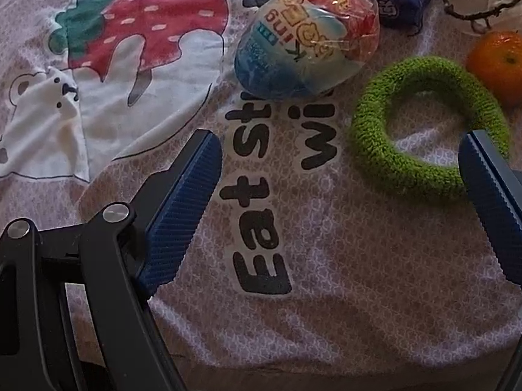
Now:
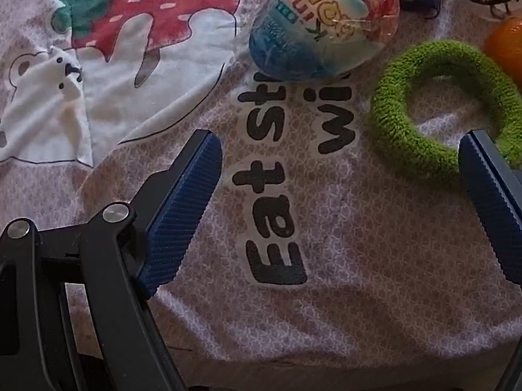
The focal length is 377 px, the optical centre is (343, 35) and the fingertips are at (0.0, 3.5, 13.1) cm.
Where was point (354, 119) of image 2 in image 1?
[337, 135]
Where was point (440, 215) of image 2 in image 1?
[420, 228]
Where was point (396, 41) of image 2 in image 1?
[379, 57]
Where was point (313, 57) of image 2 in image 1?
[294, 77]
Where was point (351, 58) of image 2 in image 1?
[331, 76]
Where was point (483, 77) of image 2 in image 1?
[463, 92]
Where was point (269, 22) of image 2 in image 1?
[251, 44]
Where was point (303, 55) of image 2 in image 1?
[283, 75]
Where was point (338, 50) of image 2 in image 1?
[317, 69]
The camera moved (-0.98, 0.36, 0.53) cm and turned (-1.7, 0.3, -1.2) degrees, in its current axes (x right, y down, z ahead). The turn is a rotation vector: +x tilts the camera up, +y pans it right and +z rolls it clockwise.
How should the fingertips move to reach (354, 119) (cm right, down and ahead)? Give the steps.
Match in image 1: (337, 135)
Lens distortion: small
With the camera's turn undone = (337, 135) rotated by (1.7, -0.3, 1.2) degrees = (333, 123)
Disparity in x = 333 - 354 = -21 px
Pixels from centre = 333 - 343 = -10 px
Depth = (focal length * move right - pixels from centre * move ahead) / disparity = (377 * (-0.98) - (-10) * 0.53) / (-21) = (-369.46 - (-5.3)) / (-21) = -364.16 / (-21) = 17.3 cm
Right of the camera = (x - centre x) * depth / focal length = (354 - 343) * 17.3 / 377 = 0.5 cm
Down from the camera = (y - centre y) * depth / focal length = (119 - 35) * 17.3 / 377 = 3.9 cm
Offset = (right, down, depth) - fingertips = (0.5, 3.9, 17.3) - (0.0, 3.5, 13.1) = (0.5, 0.4, 4.2) cm
Between the fingers? no
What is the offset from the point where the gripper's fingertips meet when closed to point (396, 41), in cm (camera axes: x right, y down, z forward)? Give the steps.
Match in image 1: (379, 57)
Lens distortion: small
With the camera's turn undone = (379, 57) rotated by (1.7, -0.3, 1.2) degrees = (377, 47)
Disparity in x = 377 - 396 = -19 px
Pixels from centre = 377 - 343 = 34 px
Depth = (focal length * move right - pixels from centre * move ahead) / disparity = (377 * (-0.98) - 34 * 0.53) / (-19) = (-369.46 - 18.02) / (-19) = -387.48 / (-19) = 20.4 cm
Right of the camera = (x - centre x) * depth / focal length = (396 - 343) * 20.4 / 377 = 2.9 cm
Down from the camera = (y - centre y) * depth / focal length = (41 - 35) * 20.4 / 377 = 0.3 cm
Offset = (right, down, depth) - fingertips = (2.9, 0.3, 20.4) - (0.0, 3.5, 13.1) = (2.9, -3.2, 7.3) cm
Between the fingers? no
